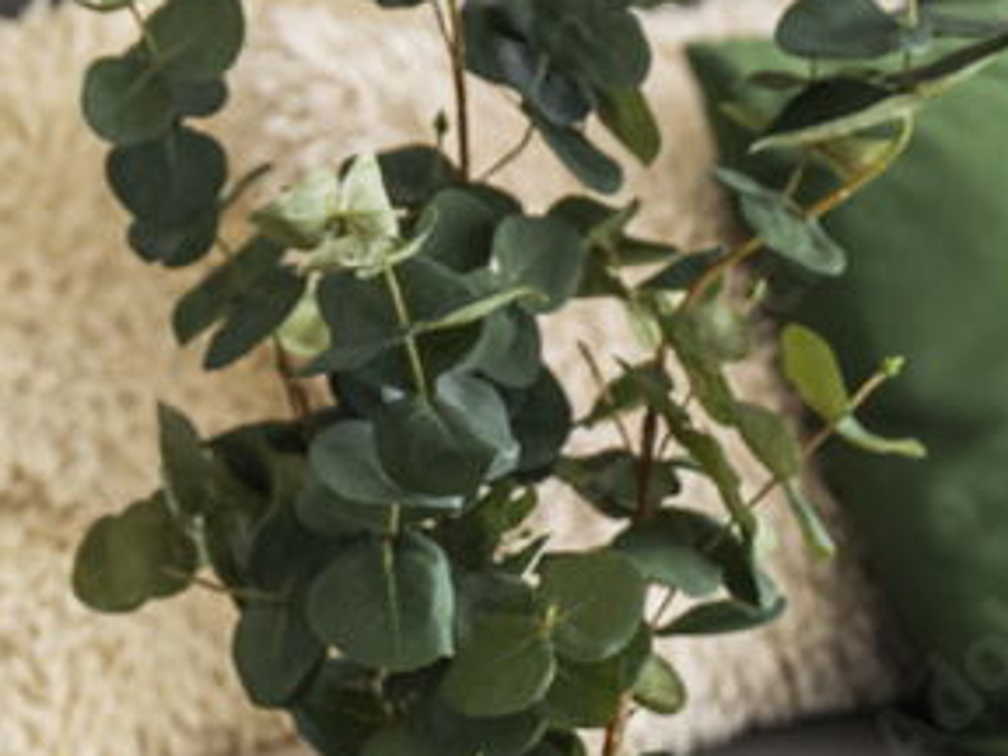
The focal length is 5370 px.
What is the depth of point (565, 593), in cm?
152.6
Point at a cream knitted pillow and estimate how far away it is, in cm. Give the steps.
Position in the image: (680, 204)
Edge pixels: (421, 8), (869, 708)
Span in pixels = sqrt((869 - 421)**2 + (708 - 8)**2) = 831 px
Actual span ~ 37.1 cm
Depth = focal length * actual span / span in pixels = 5370 * 37.1 / 831 = 239.7 cm
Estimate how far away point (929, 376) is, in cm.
239.7
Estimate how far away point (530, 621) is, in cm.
152.3
